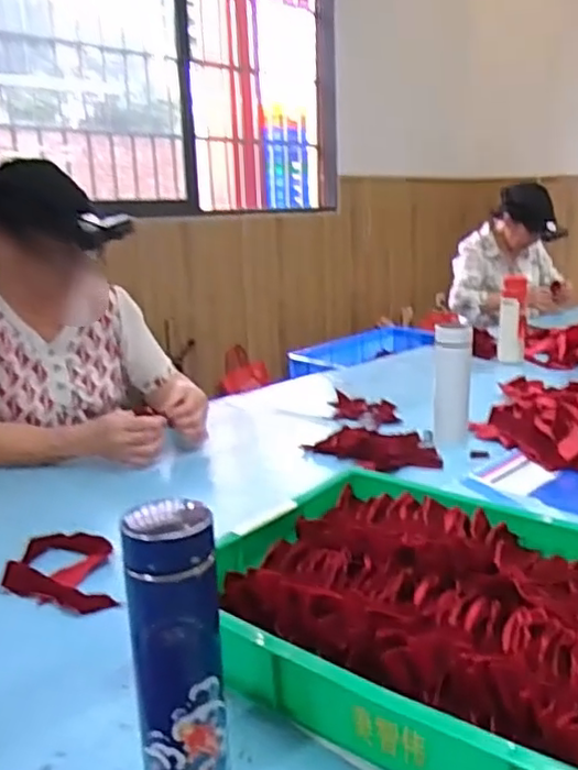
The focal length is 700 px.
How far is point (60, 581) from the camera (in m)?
0.820
